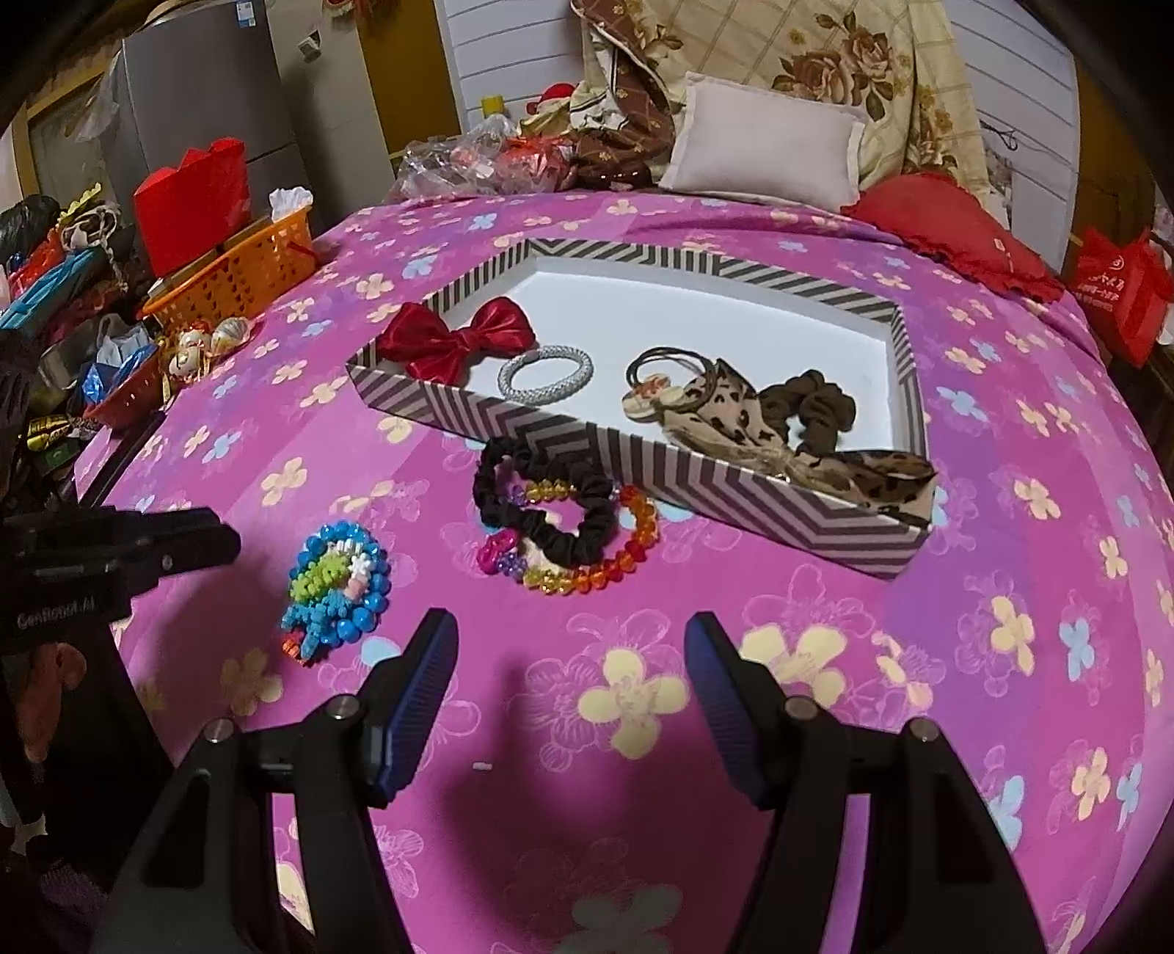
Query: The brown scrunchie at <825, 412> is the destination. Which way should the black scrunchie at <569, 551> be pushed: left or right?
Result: right
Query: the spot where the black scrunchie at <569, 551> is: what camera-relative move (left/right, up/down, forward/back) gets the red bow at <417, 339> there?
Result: right by 10.1 centimeters, down by 12.9 centimeters, back by 9.9 centimeters
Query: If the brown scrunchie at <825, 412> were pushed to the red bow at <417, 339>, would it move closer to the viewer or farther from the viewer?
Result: farther
